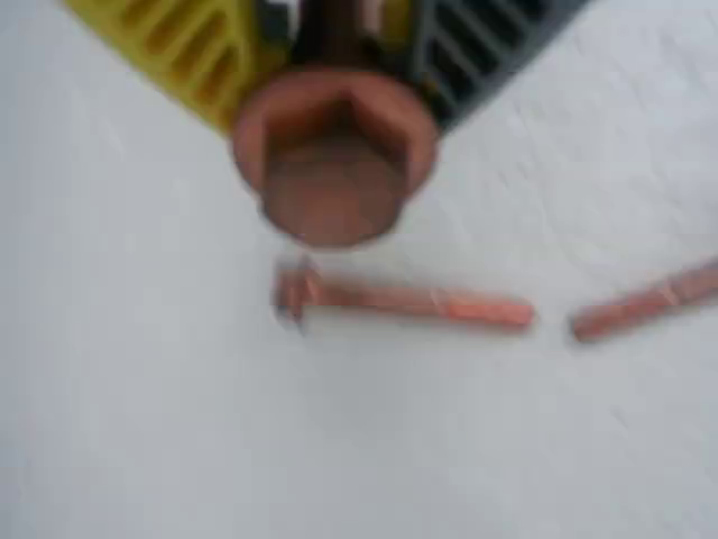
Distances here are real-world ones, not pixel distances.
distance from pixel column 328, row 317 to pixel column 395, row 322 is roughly 4.0 cm
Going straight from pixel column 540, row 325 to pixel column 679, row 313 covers 7.8 cm.
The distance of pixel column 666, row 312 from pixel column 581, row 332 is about 5.0 cm.
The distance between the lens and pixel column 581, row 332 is 28.7 cm.
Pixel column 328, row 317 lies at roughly 29.9 cm from the camera.
